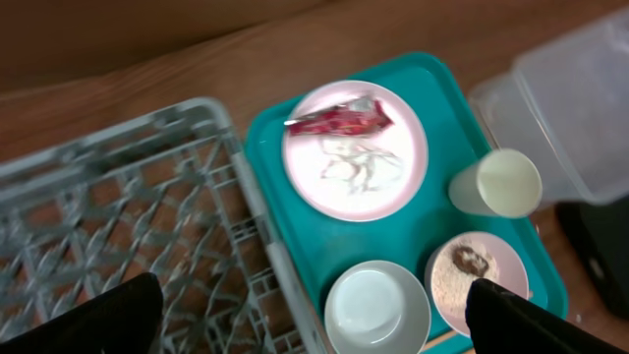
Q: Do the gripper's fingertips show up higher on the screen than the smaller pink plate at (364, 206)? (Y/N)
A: N
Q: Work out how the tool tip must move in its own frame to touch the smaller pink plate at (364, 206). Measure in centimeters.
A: right 6.2 cm / down 14.2 cm / forward 28.4 cm
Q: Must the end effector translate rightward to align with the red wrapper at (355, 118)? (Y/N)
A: Y
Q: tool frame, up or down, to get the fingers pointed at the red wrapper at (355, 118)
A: down
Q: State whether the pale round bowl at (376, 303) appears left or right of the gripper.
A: right
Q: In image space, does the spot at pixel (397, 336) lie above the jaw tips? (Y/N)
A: N
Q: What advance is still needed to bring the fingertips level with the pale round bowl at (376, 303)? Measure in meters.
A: about 0.217 m
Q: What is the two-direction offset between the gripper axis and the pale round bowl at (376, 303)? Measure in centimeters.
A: right 7.6 cm / down 24.3 cm
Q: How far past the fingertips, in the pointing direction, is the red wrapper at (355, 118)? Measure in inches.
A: about 13.2 in
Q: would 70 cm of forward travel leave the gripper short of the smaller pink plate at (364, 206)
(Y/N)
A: N
